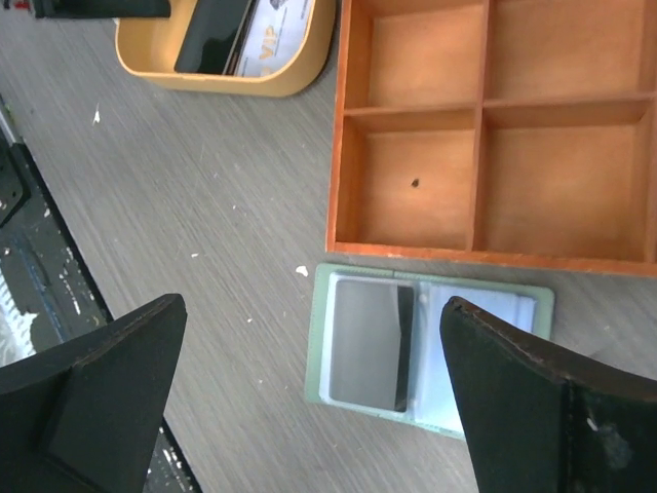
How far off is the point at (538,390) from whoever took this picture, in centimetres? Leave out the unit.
8.5
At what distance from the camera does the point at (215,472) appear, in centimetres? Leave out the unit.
36.9
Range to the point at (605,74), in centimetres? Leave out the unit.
26.7
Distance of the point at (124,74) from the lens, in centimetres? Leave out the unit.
43.1
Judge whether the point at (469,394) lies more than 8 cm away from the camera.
yep
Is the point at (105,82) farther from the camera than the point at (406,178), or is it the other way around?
point at (105,82)
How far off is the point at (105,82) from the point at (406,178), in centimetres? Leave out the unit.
33.0
